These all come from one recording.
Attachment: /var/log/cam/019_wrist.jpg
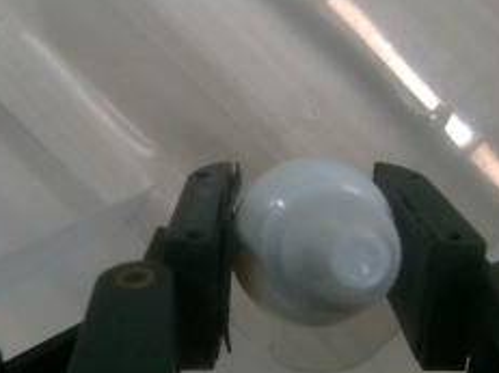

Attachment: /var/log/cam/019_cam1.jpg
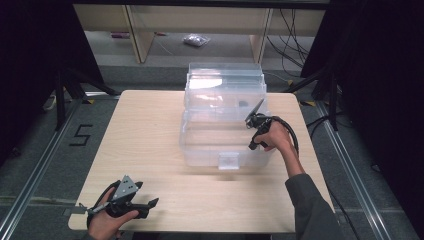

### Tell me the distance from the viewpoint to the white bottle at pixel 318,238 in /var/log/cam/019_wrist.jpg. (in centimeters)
About 7.1 cm

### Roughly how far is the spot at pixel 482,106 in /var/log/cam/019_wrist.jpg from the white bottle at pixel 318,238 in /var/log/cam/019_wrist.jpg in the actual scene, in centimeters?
About 10.5 cm

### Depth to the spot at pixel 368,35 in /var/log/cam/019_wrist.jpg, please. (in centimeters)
About 14.6 cm

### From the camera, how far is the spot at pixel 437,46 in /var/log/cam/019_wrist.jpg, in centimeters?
About 14.5 cm

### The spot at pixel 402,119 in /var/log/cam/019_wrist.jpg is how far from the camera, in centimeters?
About 15.0 cm

